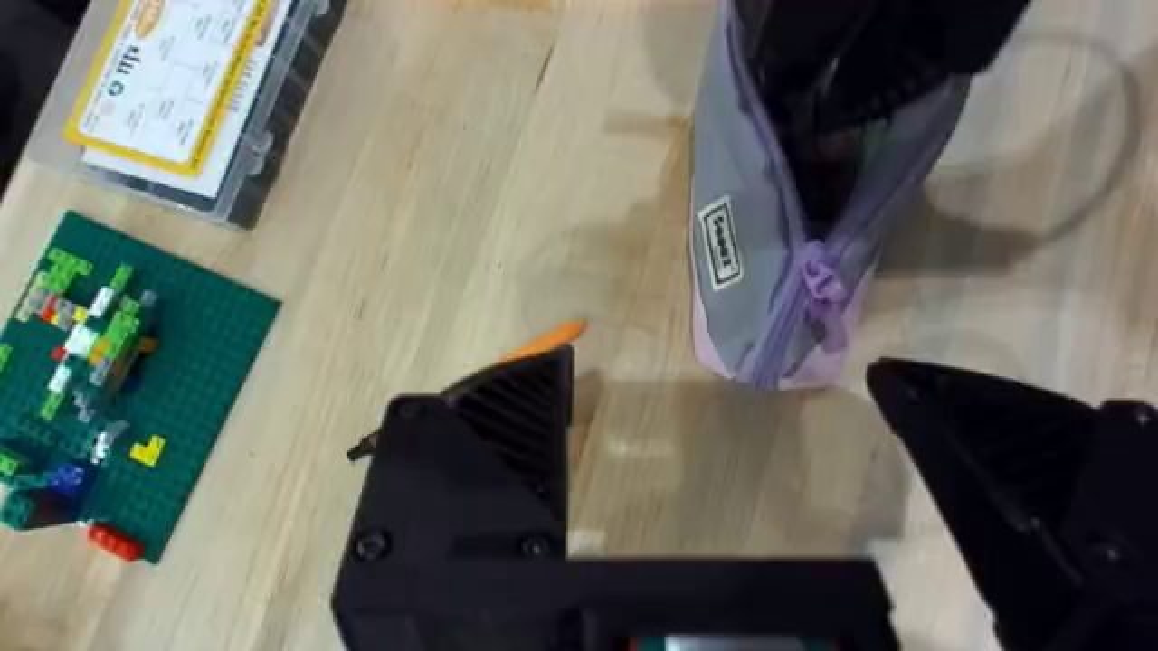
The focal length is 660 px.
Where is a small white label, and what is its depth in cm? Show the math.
Position in the image: (717, 226)
Edges: (713, 203), (728, 285)
Size in the image = √((728 - 713)² + (285 - 203)²) = 83 px
True size ≈ 3.9 cm
Distance = focal length × true size / size in the image = 660 × 3.9 / 83 = 31.0 cm
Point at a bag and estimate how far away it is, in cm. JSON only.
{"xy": [782, 281], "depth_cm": 27.0}
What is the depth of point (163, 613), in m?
0.362
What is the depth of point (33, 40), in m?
1.352
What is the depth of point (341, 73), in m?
0.407
